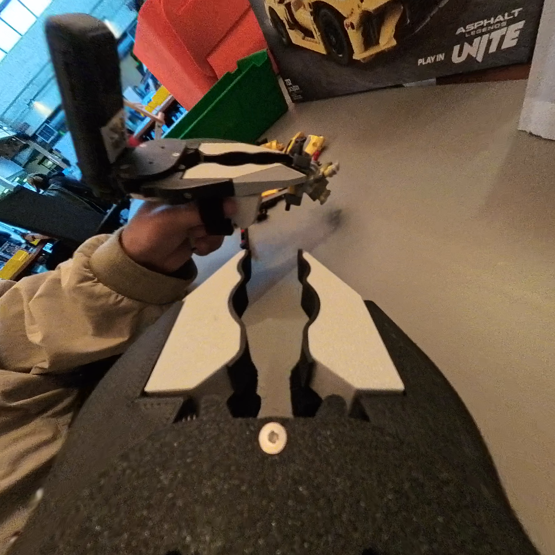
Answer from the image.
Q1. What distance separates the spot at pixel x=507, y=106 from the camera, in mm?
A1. 201 millimetres.

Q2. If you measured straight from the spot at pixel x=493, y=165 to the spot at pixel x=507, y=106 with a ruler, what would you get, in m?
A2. 0.071 metres.

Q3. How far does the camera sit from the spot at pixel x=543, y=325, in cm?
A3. 12.0 centimetres.

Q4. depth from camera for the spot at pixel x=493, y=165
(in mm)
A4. 180 millimetres.

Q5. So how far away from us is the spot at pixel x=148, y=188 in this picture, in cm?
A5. 18.1 centimetres.

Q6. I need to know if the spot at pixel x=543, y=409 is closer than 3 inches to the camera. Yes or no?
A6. No.

